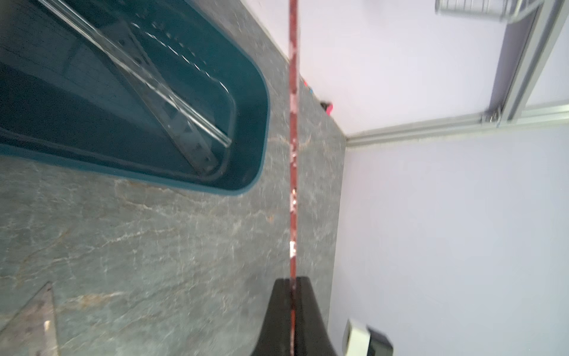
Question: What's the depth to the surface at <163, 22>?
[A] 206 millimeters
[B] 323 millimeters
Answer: [A]

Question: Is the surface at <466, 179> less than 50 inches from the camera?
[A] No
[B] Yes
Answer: [B]

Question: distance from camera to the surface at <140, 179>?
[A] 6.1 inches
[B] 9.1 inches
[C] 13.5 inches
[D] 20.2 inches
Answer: [A]

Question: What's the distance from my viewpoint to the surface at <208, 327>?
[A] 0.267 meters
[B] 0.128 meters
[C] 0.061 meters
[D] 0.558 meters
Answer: [A]

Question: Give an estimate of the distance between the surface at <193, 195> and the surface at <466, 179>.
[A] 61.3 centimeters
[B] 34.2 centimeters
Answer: [A]

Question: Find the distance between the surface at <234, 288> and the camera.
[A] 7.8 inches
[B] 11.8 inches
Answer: [B]

